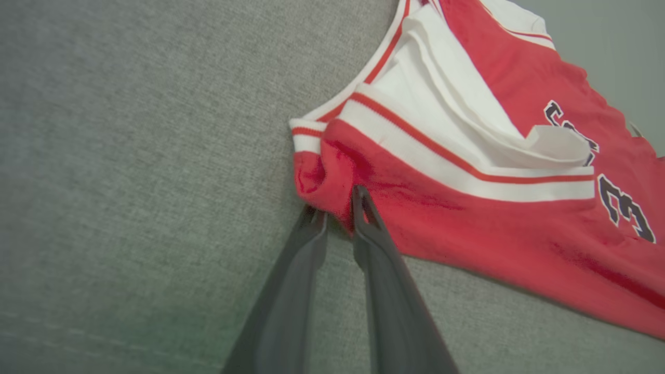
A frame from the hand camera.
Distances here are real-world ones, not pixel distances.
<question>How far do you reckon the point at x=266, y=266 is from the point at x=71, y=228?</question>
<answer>about 6.2 centimetres</answer>
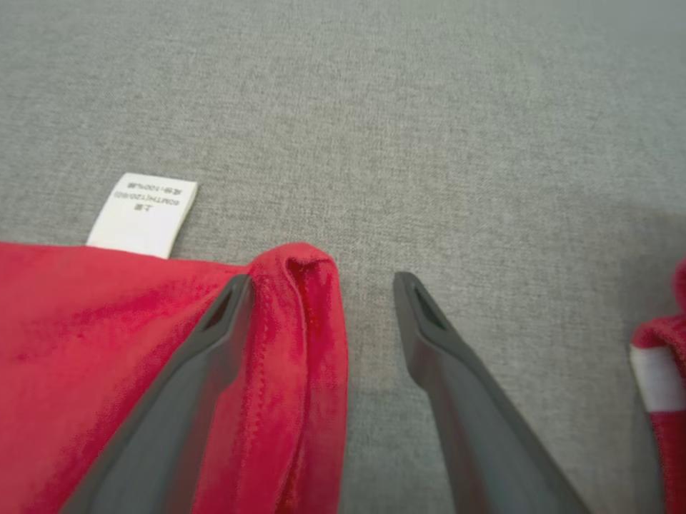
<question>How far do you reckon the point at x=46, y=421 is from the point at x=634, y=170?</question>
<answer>about 22.7 centimetres</answer>
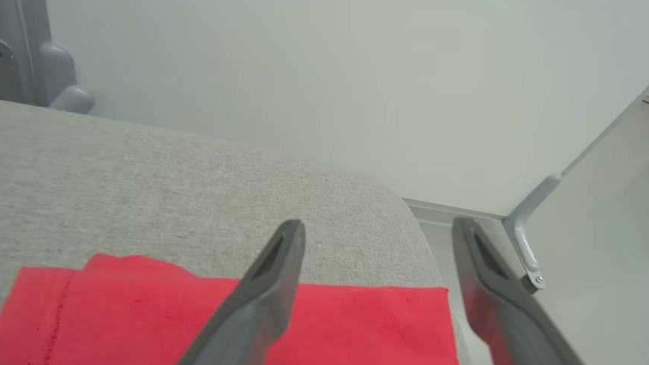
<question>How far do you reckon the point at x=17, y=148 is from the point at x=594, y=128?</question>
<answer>about 96.6 centimetres</answer>
